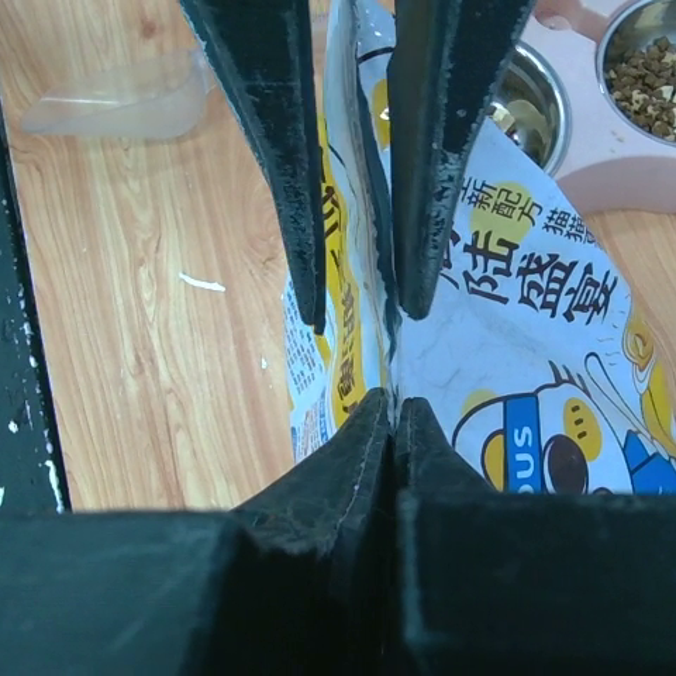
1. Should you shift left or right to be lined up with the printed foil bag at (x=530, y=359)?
Right for the printed foil bag at (x=530, y=359).
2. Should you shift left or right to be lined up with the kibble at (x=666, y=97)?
Right for the kibble at (x=666, y=97).
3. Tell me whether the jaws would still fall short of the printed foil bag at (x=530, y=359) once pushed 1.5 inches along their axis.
yep
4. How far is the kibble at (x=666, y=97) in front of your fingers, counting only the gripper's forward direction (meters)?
Roughly 0.31 meters ahead of the tips.
